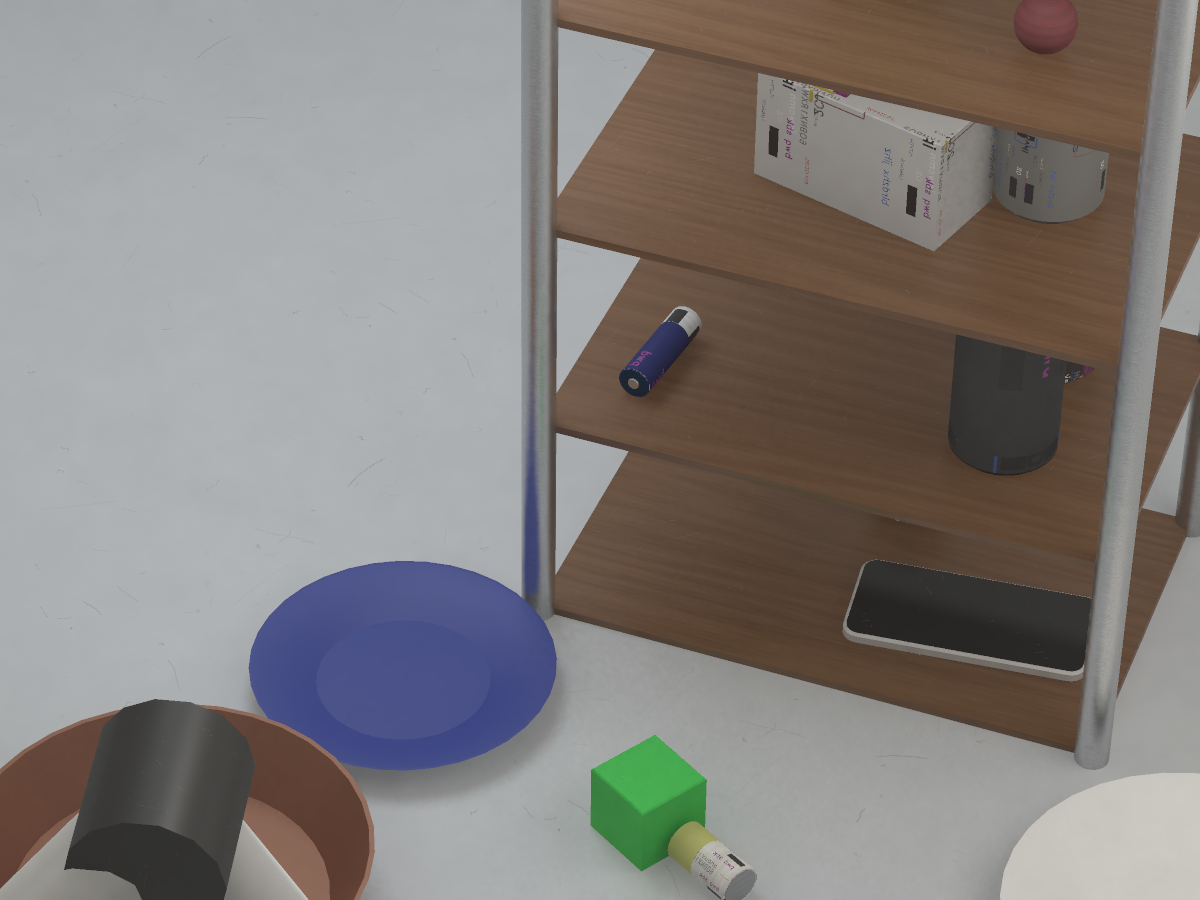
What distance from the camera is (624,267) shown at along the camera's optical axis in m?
3.024

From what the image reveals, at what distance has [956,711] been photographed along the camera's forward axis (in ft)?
8.796

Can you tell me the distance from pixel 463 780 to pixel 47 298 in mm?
549

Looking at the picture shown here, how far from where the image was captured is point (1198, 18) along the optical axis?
2.470 metres

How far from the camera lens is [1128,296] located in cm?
242.6

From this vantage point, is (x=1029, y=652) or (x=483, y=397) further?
(x=483, y=397)

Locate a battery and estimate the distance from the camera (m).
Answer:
[660,351], 2.678 m

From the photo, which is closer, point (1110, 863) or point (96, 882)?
point (96, 882)

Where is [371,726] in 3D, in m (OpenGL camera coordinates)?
(-0.138, -0.167, -2.668)

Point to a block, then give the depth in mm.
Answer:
[645,800], 2559 mm

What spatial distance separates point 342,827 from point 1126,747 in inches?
18.90

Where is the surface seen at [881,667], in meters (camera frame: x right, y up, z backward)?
(0.173, -0.134, -2.710)

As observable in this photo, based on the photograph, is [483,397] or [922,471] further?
[483,397]

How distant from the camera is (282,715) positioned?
2.658 metres

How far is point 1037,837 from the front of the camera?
2.577 meters

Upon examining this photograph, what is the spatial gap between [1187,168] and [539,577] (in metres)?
0.471

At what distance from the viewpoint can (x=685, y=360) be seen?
106.42 inches

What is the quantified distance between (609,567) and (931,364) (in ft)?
0.809

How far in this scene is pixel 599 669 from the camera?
271.4cm
